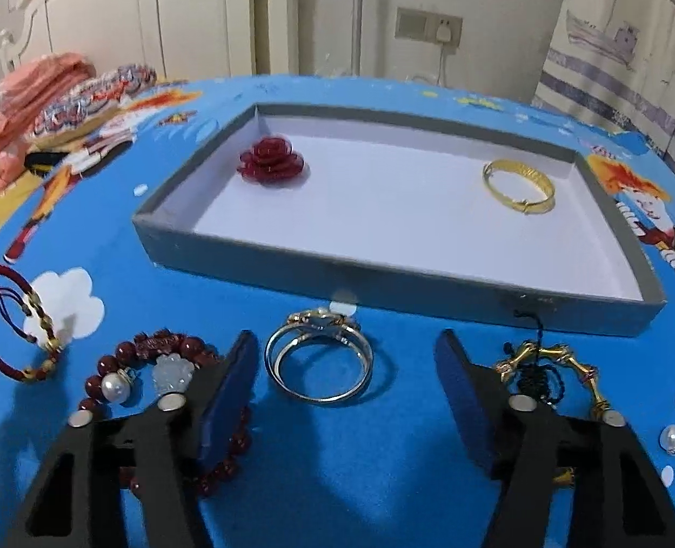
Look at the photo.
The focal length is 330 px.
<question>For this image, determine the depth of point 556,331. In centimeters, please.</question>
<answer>14.3</answer>
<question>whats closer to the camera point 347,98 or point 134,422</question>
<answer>point 134,422</answer>
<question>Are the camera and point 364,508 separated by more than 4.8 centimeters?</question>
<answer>Yep</answer>
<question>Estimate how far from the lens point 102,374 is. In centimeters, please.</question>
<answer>11.8</answer>
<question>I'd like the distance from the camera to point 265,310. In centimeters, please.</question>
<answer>15.5</answer>
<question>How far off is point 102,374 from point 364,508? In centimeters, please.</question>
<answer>12.2</answer>
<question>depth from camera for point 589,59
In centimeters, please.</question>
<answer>39.5</answer>
